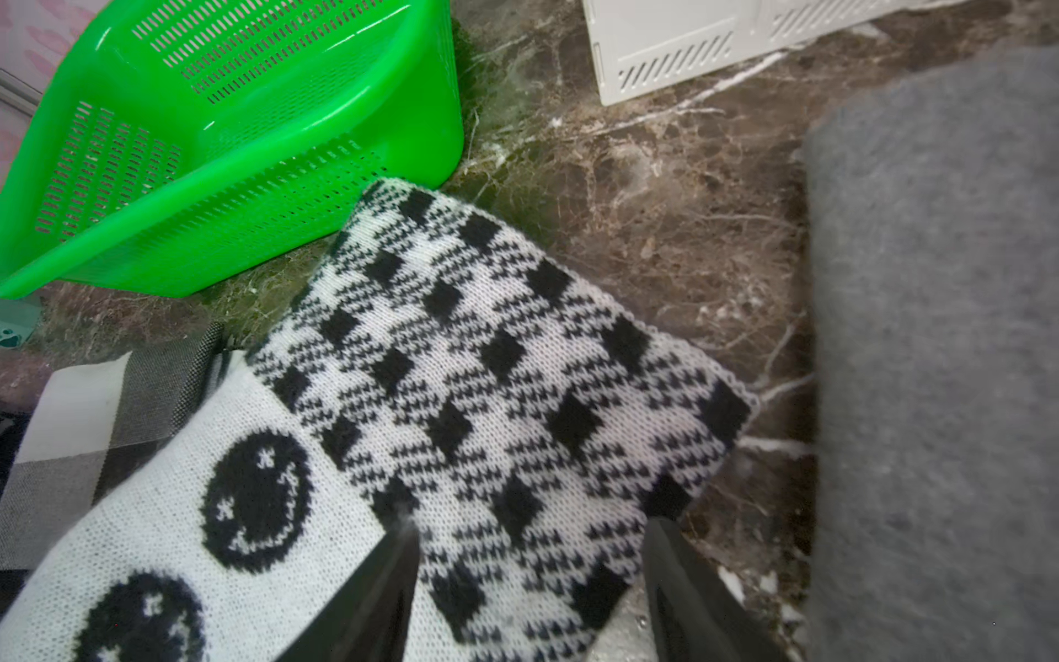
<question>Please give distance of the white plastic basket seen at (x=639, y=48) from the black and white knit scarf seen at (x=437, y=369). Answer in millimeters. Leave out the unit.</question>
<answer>195</answer>
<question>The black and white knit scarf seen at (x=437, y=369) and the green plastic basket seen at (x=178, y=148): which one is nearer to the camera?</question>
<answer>black and white knit scarf</answer>
